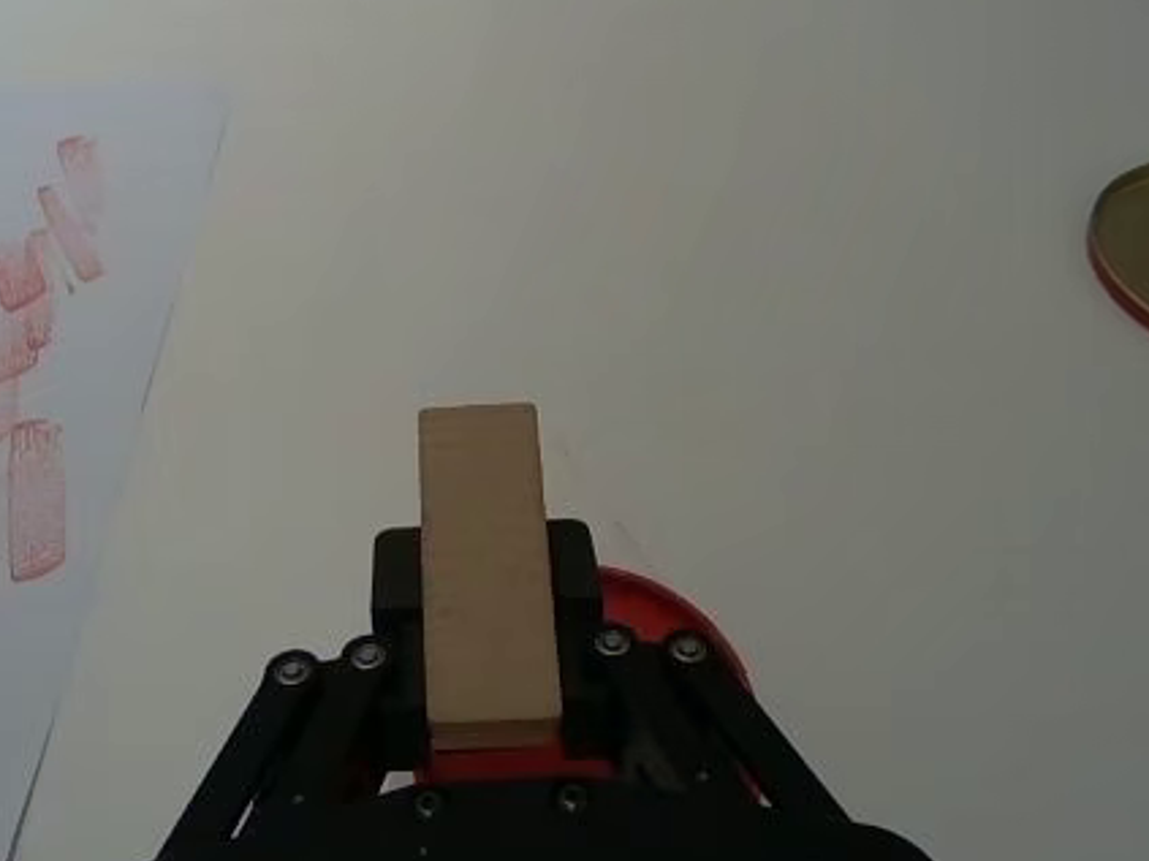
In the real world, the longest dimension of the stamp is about 48 mm.
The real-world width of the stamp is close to 18 mm.
